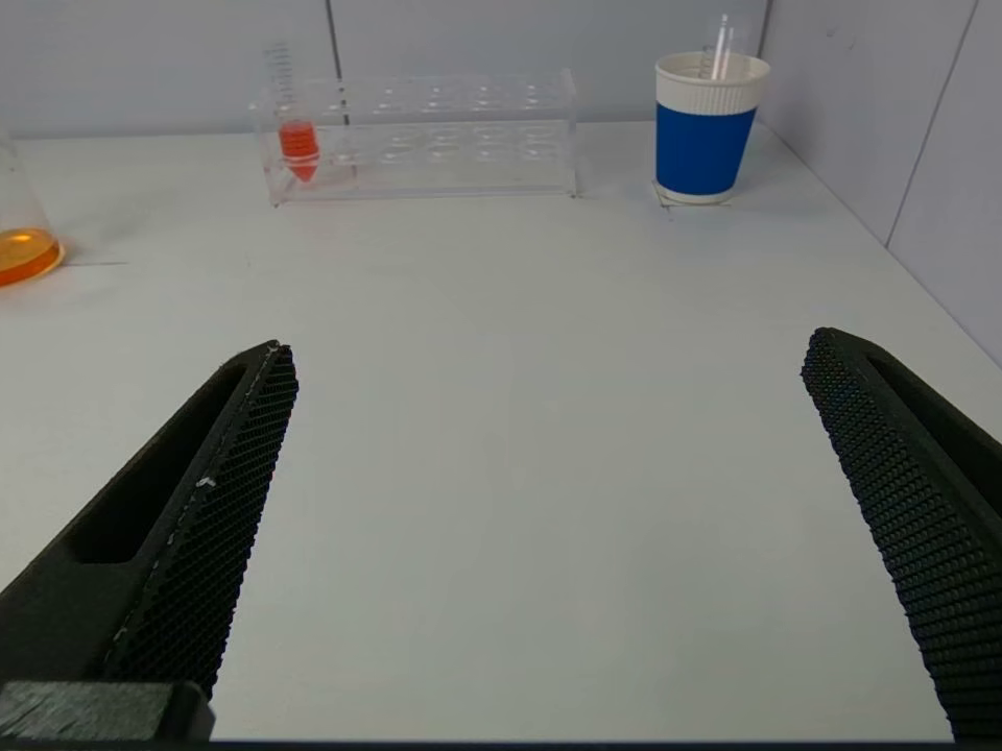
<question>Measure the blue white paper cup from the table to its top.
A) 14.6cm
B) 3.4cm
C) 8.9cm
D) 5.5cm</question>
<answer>C</answer>
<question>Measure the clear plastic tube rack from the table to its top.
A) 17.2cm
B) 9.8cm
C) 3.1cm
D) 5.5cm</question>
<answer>C</answer>
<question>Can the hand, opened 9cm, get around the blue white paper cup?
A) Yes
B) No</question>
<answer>A</answer>
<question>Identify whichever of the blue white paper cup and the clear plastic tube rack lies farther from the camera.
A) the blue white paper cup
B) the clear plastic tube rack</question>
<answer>B</answer>
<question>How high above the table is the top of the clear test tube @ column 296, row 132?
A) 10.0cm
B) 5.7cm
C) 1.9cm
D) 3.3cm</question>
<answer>A</answer>
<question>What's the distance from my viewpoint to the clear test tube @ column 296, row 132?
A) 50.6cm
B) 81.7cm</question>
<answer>A</answer>
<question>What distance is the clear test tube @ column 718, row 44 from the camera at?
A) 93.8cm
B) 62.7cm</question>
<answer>B</answer>
